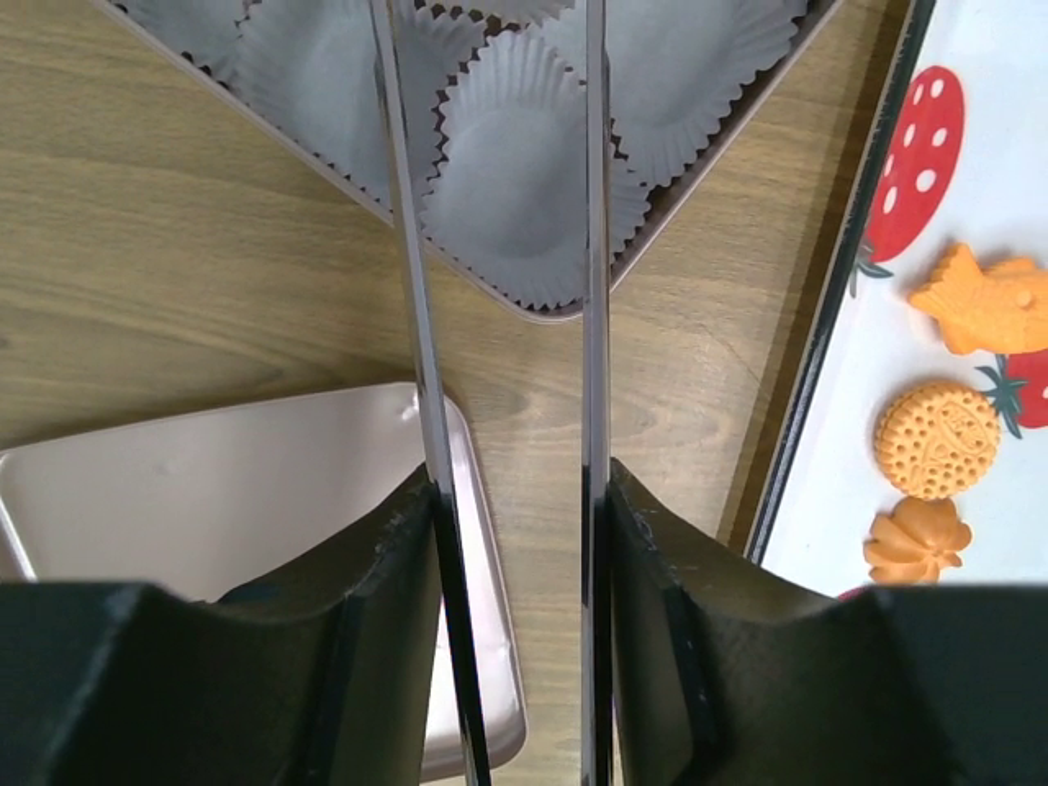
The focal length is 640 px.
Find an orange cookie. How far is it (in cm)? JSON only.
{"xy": [937, 441], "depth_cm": 25.0}
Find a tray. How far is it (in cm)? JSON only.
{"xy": [194, 503], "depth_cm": 24.8}
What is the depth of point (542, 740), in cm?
29.8
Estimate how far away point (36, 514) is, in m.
0.24
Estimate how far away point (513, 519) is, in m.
0.26
